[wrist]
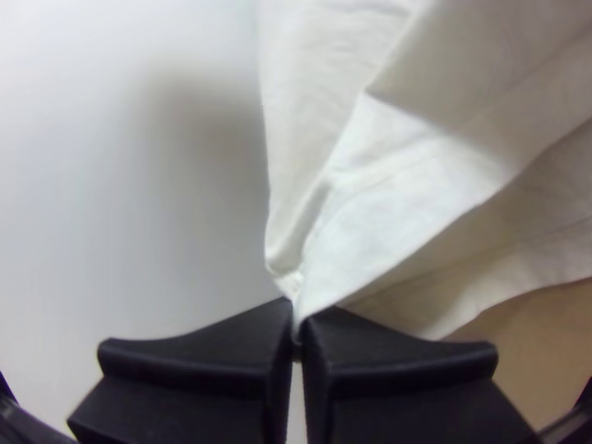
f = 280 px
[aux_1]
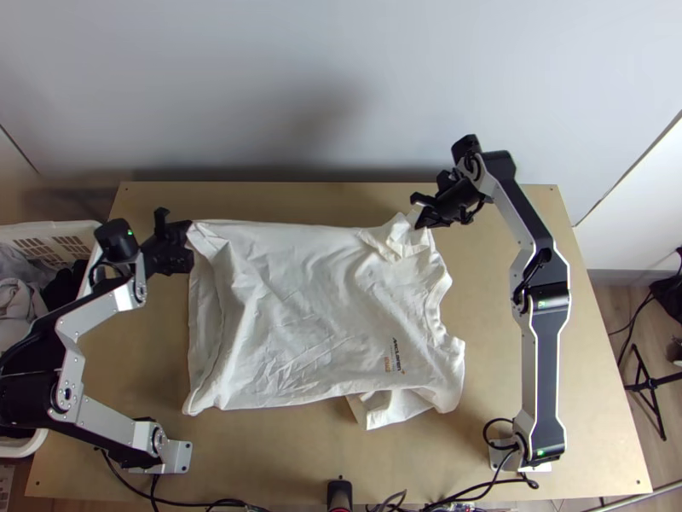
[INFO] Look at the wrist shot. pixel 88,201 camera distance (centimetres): 25.0
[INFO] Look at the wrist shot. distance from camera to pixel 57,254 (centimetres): 25.9
